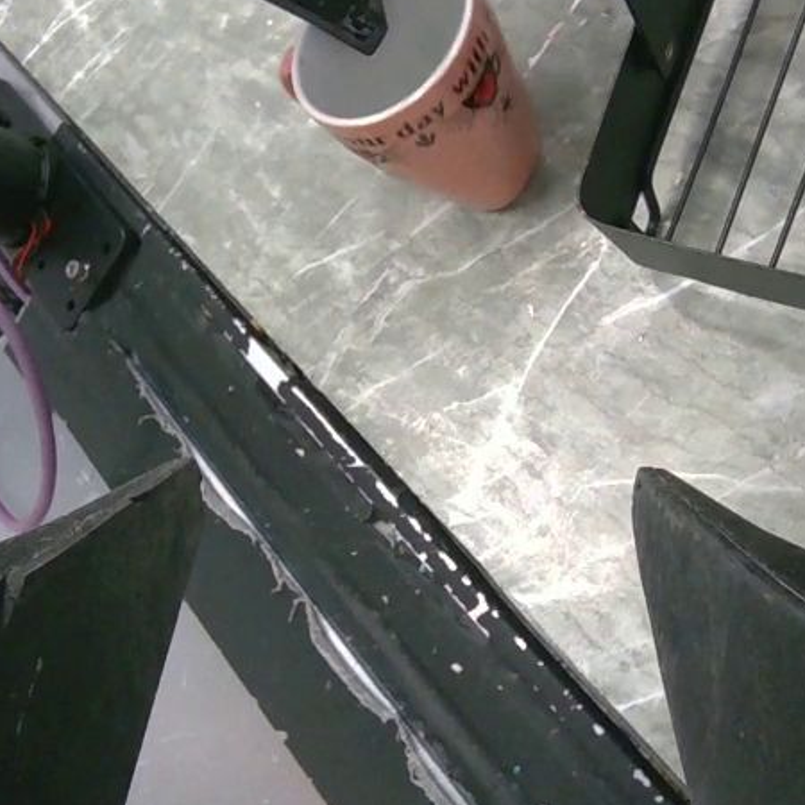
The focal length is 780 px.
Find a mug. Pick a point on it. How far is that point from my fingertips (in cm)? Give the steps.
Where the fingertips would meet: pixel (413, 479), depth ≈ 14.9 cm
Mug: pixel (426, 108), depth ≈ 24.2 cm
Ahead = object depth - fingertip depth = 24.2 - 14.9 = 9.3 cm
Right of the fingertips ≈ 0.0 cm
Down from the fingertips ≈ -10.4 cm
Total distance = √(ahead² + right² + down²) = √(9.3² + 0.0² + (-10.4)²) = 14.0 cm
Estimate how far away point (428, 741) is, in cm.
30.7
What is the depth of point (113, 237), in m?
0.425
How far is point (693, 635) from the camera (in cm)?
11.1
